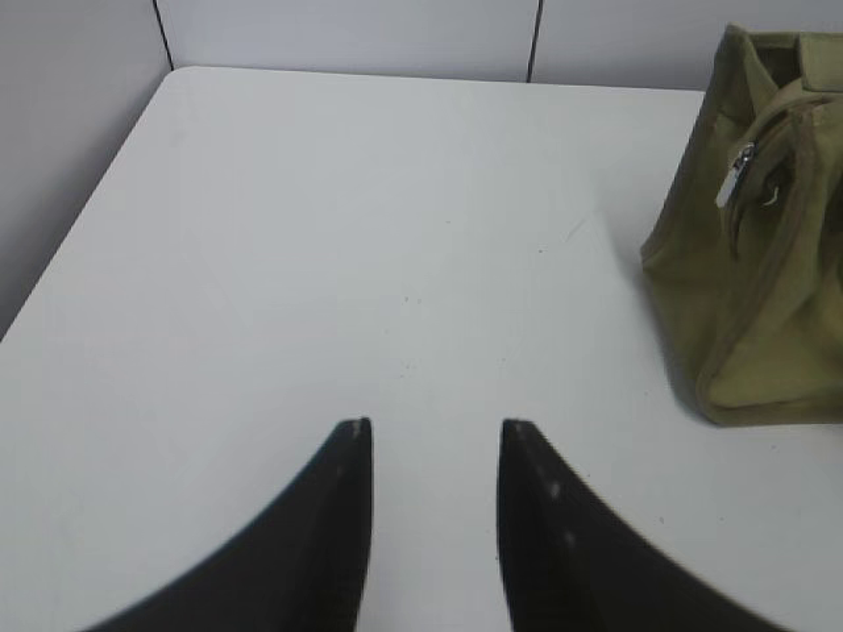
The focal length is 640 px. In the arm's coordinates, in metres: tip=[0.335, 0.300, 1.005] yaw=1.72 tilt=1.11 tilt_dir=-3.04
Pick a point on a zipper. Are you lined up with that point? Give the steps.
Zipper: pixel (733, 179)
Going straight down, the gripper lands: below the image
Gap right in the image ≈ 0.169 m
Gap up in the image ≈ 0.224 m
Image right, in the arm's axes = (cos(yaw), sin(yaw)) = (cos(1.72), sin(1.72)) = (-0.149, 0.989)
Image up, in the arm's axes = (-sin(yaw), cos(yaw)) = (-0.989, -0.149)
Move = gap right * image right + gap up * image up = 0.169 * (-0.149, 0.989) + 0.224 * (-0.989, -0.149) = (-0.247, 0.134) m
New position = tip + move = (0.335, 0.300) + (-0.247, 0.134) = (0.088, 0.434) m
Distance to move = sqrt((-0.247)^2 + 0.134^2) = 0.281 m
Lined up (within 0.02 m)? 0.281 >= 0.02, so no
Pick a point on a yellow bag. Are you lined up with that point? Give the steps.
Yellow bag: pixel (764, 291)
Going straight down, the gripper lands: below the image
Gap right in the image ≈ 0.184 m
Gap up in the image ≈ 0.173 m
Image right, in the arm's axes = (cos(yaw), sin(yaw)) = (cos(1.72), sin(1.72)) = (-0.149, 0.989)
Image up, in the arm's axes = (-sin(yaw), cos(yaw)) = (-0.989, -0.149)
Move = gap right * image right + gap up * image up = 0.184 * (-0.149, 0.989) + 0.173 * (-0.989, -0.149) = (-0.199, 0.156) m
New position = tip + move = (0.335, 0.300) + (-0.199, 0.156) = (0.136, 0.456) m
Distance to move = sqrt((-0.199)^2 + 0.156^2) = 0.253 m
Lined up (within 0.02 m)? 0.253 >= 0.02, so no
